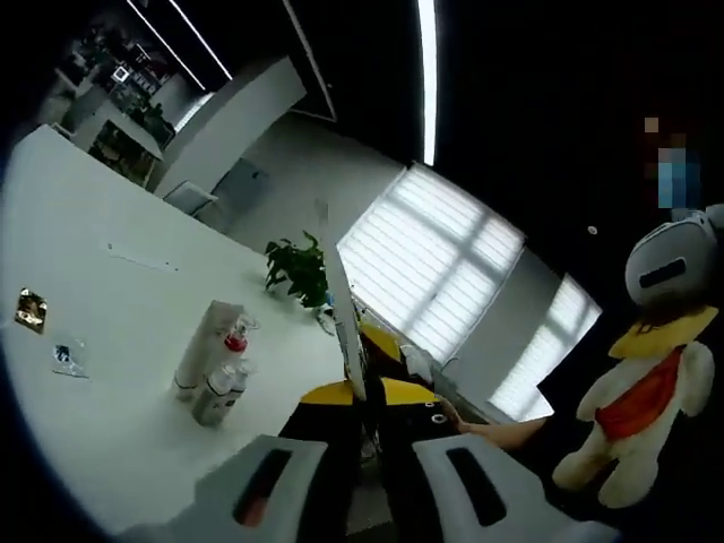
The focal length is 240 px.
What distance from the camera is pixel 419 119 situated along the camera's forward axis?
234.0 centimetres

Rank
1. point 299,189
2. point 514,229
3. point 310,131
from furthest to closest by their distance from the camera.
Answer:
point 310,131, point 299,189, point 514,229

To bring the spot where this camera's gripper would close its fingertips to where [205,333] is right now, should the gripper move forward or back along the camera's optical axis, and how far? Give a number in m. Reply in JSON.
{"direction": "forward", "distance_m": 0.111}

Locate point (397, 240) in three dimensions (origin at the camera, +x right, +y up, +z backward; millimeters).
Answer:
(349, 353, -2743)

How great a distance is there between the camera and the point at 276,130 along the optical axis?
130.72 inches

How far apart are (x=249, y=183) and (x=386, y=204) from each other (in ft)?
6.730

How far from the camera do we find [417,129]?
249.7 cm

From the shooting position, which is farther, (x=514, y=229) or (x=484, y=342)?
(x=514, y=229)

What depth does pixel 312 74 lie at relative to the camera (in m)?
2.373

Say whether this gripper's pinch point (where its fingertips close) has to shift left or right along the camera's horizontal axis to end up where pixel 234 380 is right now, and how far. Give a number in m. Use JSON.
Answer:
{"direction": "left", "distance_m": 0.170}

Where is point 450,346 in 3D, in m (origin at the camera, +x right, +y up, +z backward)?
(0.905, -0.823, -2.400)

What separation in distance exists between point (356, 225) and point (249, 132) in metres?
1.886

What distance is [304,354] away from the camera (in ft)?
2.554

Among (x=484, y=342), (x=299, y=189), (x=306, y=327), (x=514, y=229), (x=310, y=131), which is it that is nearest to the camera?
(x=306, y=327)

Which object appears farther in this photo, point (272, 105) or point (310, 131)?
point (310, 131)

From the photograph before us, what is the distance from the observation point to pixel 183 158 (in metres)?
1.890

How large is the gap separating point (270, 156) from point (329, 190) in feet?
4.134

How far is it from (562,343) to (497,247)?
5.008 ft

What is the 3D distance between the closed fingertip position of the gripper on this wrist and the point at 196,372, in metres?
0.280

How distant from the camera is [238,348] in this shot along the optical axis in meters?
0.297

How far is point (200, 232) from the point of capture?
95.9cm

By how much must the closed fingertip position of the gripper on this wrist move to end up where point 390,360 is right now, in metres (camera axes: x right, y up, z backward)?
(0.021, -0.021, -0.059)

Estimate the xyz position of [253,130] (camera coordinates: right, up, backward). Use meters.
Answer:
(-1.461, 1.805, -2.446)

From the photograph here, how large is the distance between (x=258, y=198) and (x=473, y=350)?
10.929 ft

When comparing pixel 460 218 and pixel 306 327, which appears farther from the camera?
pixel 460 218

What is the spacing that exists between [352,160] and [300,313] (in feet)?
8.295

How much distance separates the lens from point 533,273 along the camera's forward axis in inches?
94.02
